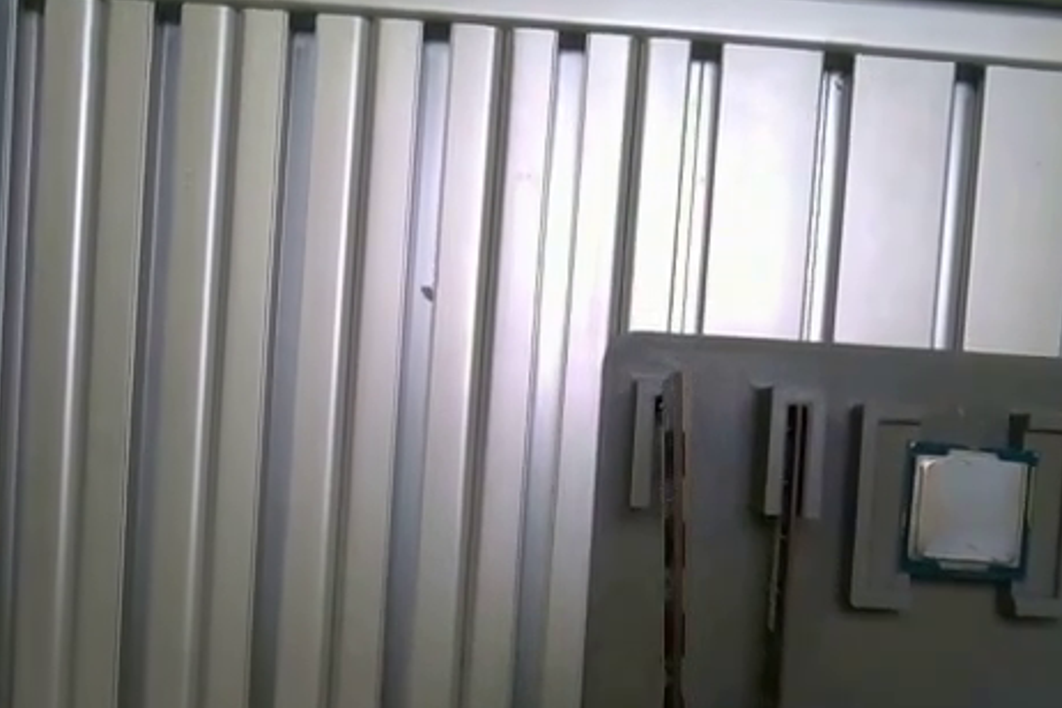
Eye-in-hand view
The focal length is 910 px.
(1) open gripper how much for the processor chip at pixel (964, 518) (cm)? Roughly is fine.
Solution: 3 cm
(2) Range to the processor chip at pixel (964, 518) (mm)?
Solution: 252 mm
